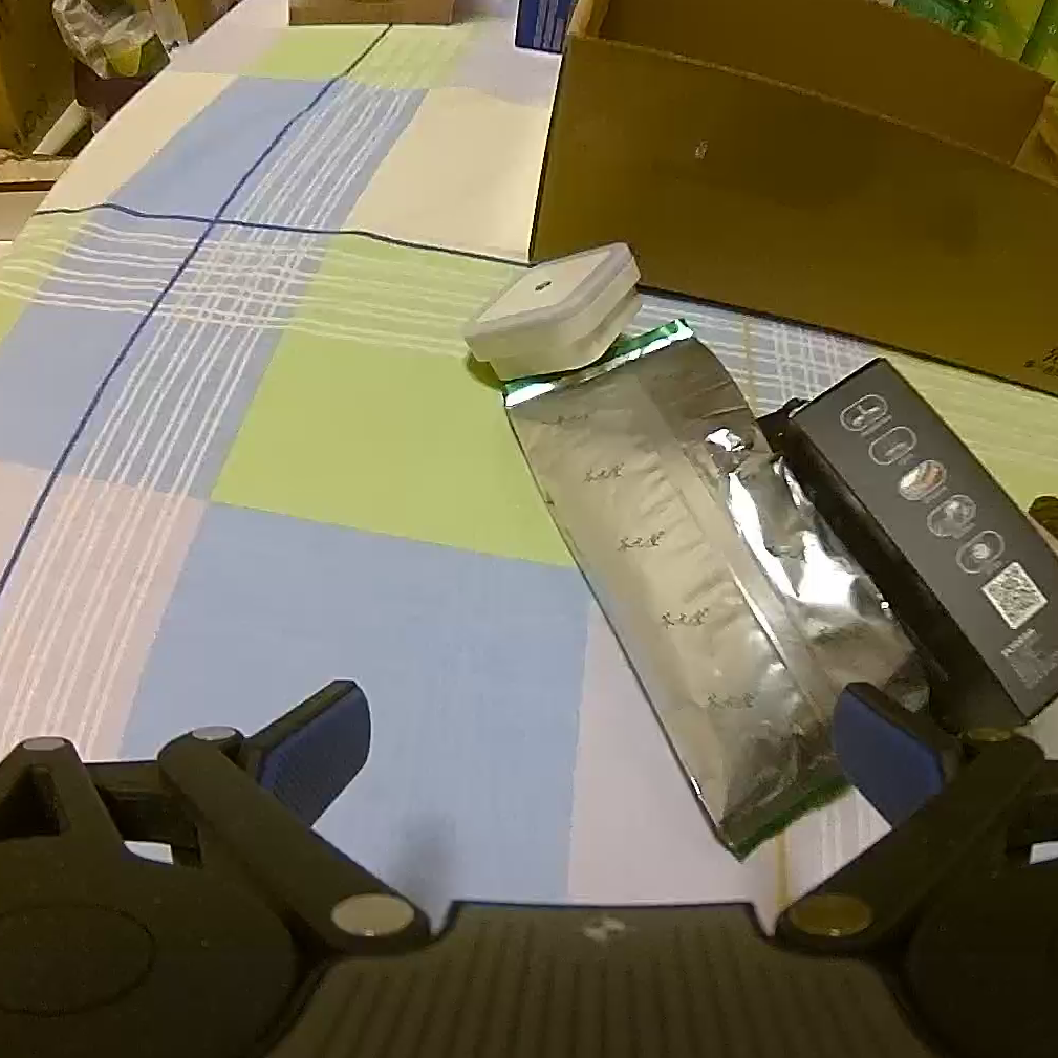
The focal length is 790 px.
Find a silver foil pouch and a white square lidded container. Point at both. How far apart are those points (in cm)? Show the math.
Silver foil pouch: pixel (686, 571), depth ≈ 25.1 cm
White square lidded container: pixel (556, 304), depth ≈ 29.8 cm
Difference in the image plane ≈ 10.9 cm
Depth difference = 29.8 - 25.1 = 4.7 cm
Straight-line distance = √(difference in the image plane² + depth difference²) = √(10.9² + 4.7²) = 11.9 cm
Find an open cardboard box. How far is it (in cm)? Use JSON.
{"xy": [834, 256], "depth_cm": 35.4}
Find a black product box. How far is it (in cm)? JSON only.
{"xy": [950, 540], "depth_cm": 22.4}
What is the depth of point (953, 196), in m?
0.315
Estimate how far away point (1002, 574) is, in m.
0.216
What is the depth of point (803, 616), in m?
0.237
